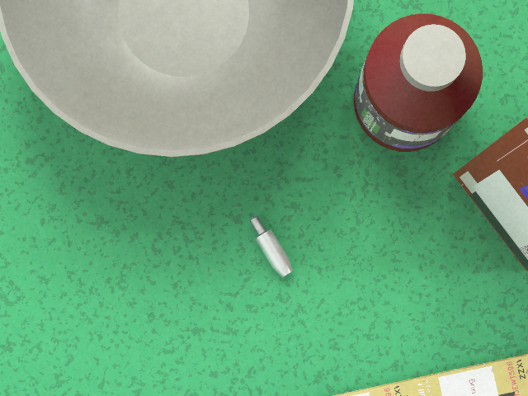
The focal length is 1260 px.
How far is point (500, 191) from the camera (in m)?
0.646
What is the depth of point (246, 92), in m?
0.712
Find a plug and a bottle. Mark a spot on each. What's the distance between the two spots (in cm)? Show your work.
Plug: at (271, 248), depth ≈ 70.9 cm
Bottle: at (417, 82), depth ≈ 60.2 cm
Gap across the image ≈ 10.8 cm
Depth gap = 70.9 − 60.2 = 10.7 cm
Distance = √(gap across the image² + depth gap²) = √(10.8² + 10.7²) = 15.2 cm
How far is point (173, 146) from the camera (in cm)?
67.5
